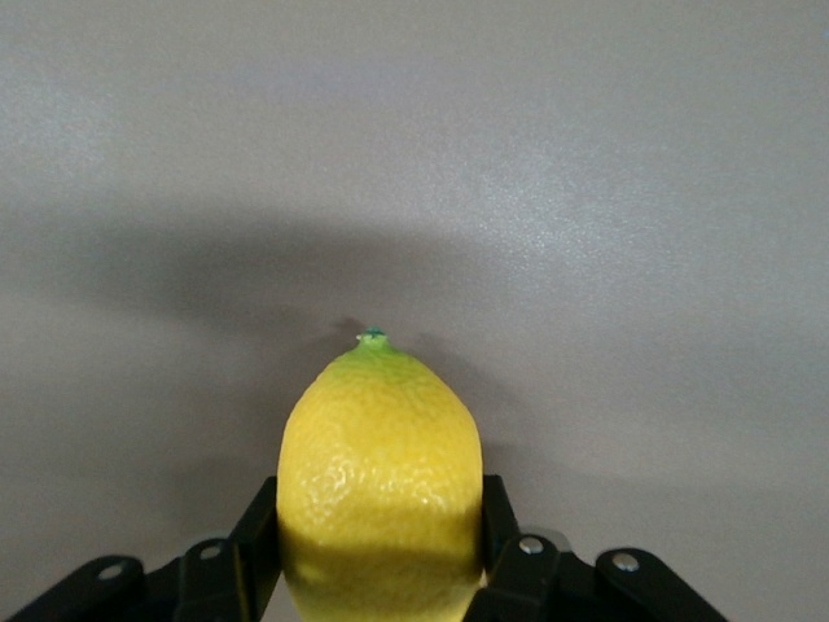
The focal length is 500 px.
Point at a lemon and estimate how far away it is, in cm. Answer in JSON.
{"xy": [381, 469], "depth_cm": 11.9}
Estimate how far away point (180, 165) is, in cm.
15.5
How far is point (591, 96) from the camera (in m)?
0.152
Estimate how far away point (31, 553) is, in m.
0.173
